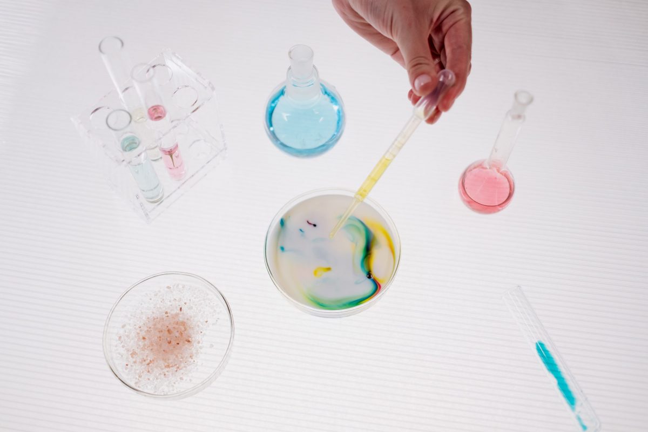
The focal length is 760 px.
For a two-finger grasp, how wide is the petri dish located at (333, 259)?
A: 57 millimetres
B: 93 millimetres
B
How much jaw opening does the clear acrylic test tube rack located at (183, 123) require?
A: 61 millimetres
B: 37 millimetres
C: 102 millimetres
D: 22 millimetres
C
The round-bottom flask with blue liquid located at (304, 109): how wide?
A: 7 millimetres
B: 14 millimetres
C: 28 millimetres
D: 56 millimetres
D
